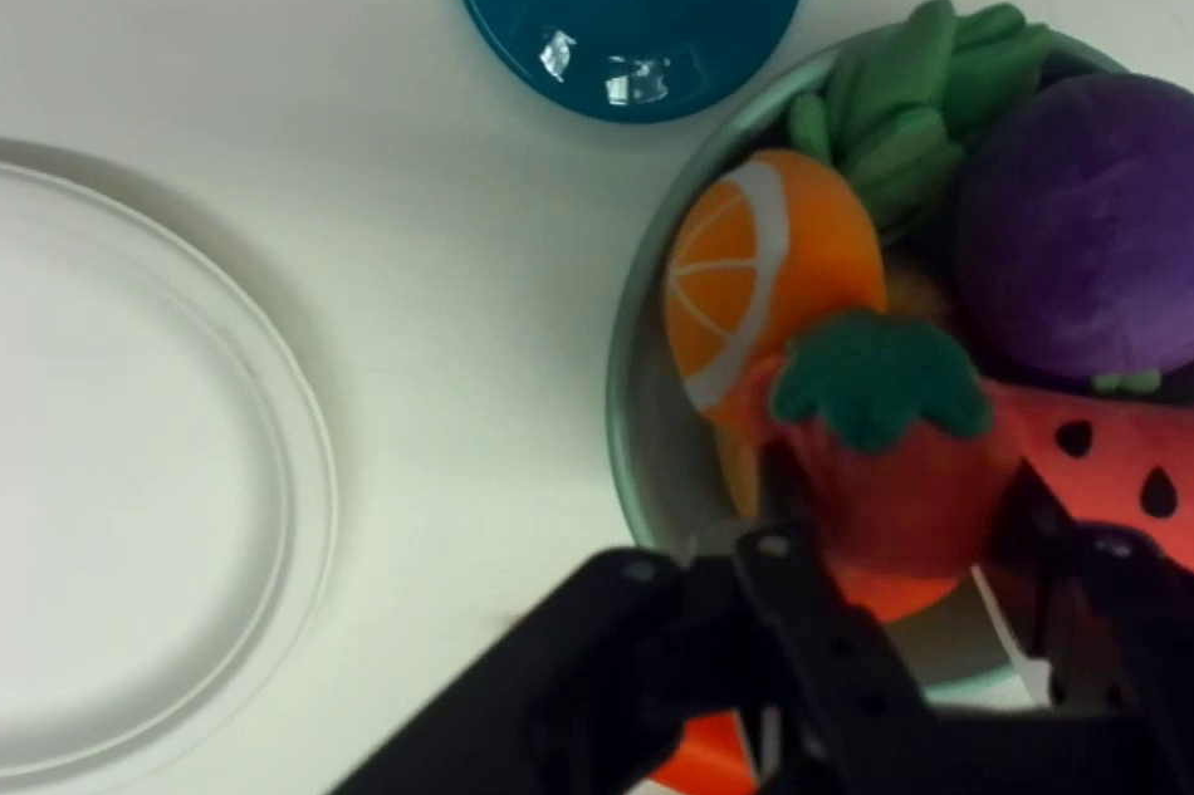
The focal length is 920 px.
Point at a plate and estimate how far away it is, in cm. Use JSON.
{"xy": [94, 472], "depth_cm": 25.0}
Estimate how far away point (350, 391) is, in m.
0.265
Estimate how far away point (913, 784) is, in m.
0.076
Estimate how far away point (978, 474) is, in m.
0.151
